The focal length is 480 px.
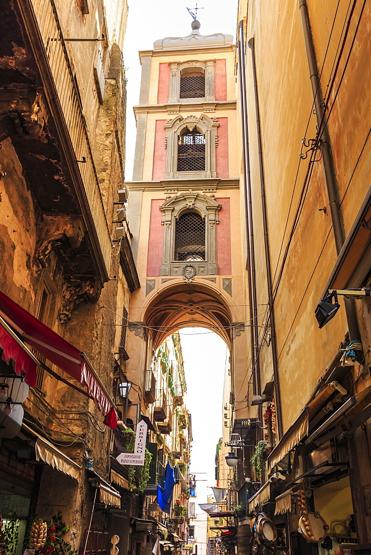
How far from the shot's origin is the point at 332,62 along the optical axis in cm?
611

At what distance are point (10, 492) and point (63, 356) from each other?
8.93 ft

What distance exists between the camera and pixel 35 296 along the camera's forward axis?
25.7ft

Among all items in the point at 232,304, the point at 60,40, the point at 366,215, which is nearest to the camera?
the point at 366,215

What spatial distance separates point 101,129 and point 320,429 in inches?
380

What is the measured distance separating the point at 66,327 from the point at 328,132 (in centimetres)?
613

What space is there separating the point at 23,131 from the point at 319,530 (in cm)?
590

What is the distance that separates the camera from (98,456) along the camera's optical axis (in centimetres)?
969

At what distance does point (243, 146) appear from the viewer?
18.8 meters

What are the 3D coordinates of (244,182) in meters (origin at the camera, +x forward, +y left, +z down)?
(18.61, -2.27, -3.69)

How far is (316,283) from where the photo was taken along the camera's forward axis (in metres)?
6.79

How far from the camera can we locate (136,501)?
16.3 meters

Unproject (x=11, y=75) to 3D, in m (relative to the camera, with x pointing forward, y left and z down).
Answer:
(5.29, 1.92, -2.23)

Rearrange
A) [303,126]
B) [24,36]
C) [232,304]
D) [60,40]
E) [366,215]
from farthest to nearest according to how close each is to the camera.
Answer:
[232,304], [303,126], [60,40], [24,36], [366,215]

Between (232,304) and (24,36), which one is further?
(232,304)

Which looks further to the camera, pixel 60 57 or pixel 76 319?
pixel 76 319

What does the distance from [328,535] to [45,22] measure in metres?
7.39

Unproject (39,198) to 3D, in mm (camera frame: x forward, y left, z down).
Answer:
(7422, 2251, -1213)

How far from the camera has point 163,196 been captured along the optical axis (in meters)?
22.0

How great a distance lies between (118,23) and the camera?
15133 millimetres

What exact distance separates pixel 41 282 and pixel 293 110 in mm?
5472

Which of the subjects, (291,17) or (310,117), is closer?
(310,117)

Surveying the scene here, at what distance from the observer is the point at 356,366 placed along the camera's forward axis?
461 cm
